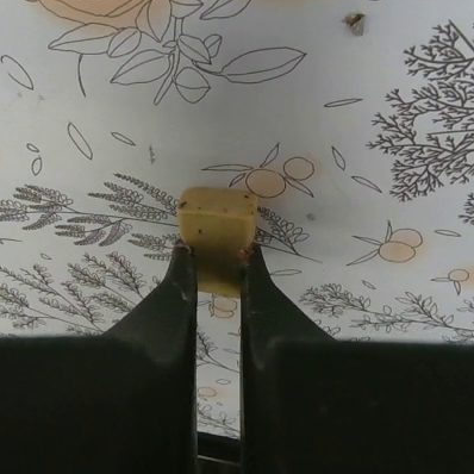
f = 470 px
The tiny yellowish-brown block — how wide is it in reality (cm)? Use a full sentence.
The physical width of the tiny yellowish-brown block comes out to 2.1 cm.

